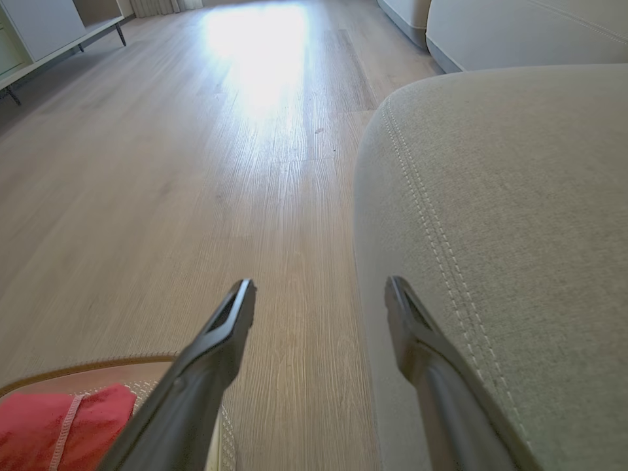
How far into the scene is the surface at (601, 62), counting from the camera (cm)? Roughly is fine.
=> The surface at (601, 62) sits about 52 cm away.
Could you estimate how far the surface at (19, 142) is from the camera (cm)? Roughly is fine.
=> I'd estimate 117 cm.
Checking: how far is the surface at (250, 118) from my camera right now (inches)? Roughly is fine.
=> 44 in from the camera.
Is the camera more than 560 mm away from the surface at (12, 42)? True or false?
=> true
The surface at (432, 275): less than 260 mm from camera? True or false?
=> true
